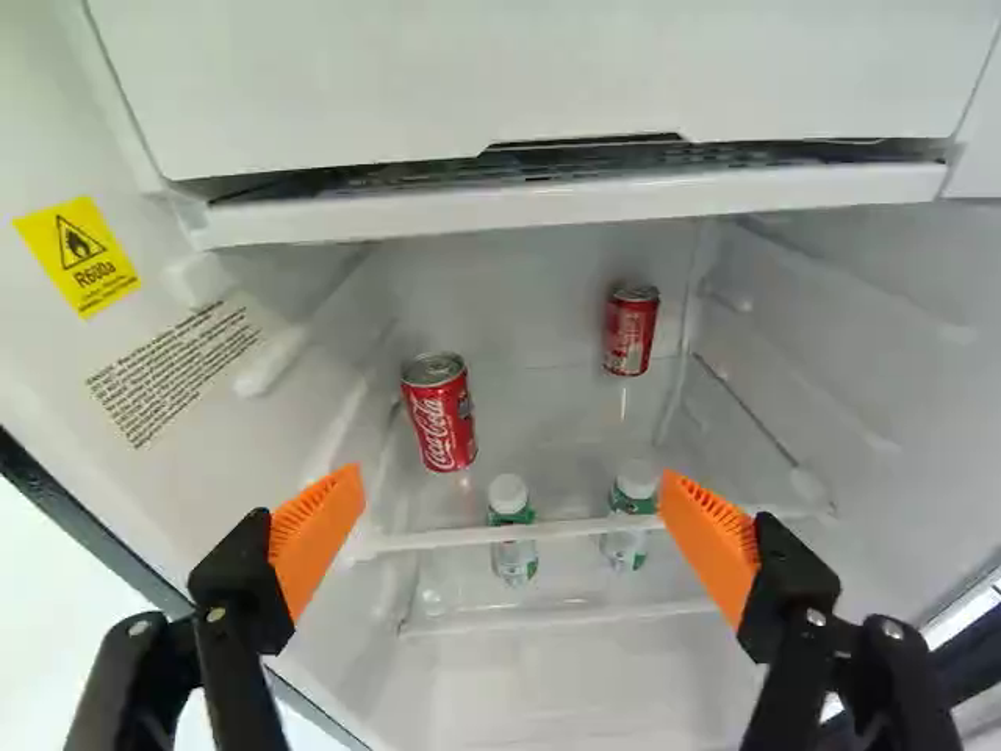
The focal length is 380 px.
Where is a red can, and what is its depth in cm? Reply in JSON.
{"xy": [441, 413], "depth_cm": 31.1}
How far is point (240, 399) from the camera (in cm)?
19.4
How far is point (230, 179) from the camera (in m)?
0.173
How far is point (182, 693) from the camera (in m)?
0.102
